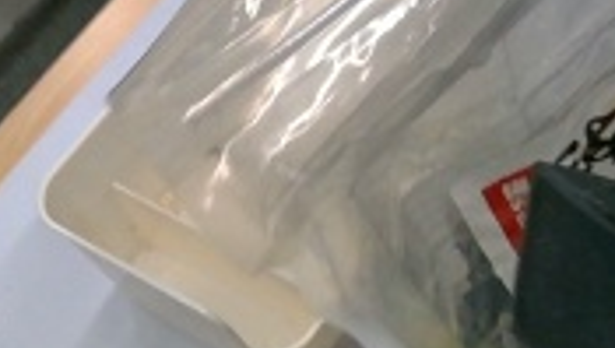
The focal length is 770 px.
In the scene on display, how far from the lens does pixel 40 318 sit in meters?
0.418

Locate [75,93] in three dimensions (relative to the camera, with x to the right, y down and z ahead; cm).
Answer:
(-17.2, -6.0, 54.6)

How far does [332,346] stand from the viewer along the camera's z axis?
14.90 inches

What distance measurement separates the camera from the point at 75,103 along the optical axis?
51.7cm

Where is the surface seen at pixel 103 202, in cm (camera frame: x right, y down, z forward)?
(-10.6, 1.5, 38.6)

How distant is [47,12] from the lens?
1.572 m

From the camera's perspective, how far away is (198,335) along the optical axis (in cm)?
37.6

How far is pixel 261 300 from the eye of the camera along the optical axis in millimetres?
396

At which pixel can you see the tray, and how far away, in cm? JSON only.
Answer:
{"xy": [184, 265], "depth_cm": 40.9}

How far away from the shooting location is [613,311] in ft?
0.285

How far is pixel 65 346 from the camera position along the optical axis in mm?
404

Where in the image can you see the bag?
[557,43]
